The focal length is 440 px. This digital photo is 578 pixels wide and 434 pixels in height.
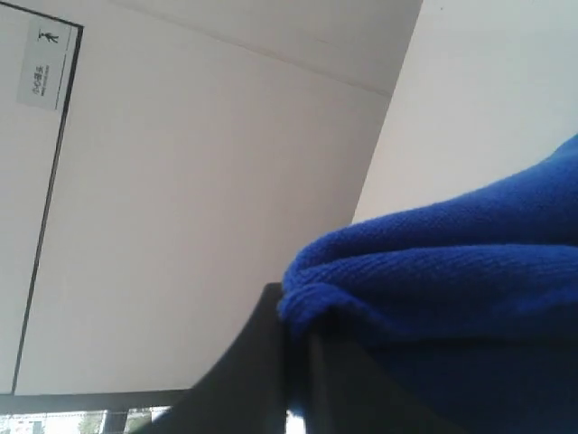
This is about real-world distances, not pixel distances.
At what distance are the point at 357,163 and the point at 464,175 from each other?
592mm

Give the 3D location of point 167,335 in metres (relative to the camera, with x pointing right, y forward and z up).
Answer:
(-0.272, 1.015, -0.315)

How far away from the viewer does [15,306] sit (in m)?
0.870

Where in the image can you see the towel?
[452, 262]

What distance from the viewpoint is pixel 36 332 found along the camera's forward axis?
90.2 centimetres

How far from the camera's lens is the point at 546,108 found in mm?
392

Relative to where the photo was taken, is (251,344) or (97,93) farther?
(97,93)

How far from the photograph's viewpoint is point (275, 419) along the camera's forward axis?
65 mm

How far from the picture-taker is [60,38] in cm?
76.6

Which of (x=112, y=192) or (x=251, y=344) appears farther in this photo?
(x=112, y=192)

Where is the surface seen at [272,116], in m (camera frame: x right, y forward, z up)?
(-0.032, 0.939, 0.171)

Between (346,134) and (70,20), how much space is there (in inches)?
23.00

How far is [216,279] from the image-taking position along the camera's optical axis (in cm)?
101.1

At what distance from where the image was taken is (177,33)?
2.710ft

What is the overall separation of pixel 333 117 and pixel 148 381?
2.424ft

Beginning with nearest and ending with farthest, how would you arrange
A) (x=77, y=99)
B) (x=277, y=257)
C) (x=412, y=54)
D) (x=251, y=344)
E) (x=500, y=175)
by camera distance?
1. (x=251, y=344)
2. (x=500, y=175)
3. (x=412, y=54)
4. (x=77, y=99)
5. (x=277, y=257)

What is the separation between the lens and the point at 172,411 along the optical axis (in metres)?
0.064

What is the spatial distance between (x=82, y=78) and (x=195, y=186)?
286 millimetres
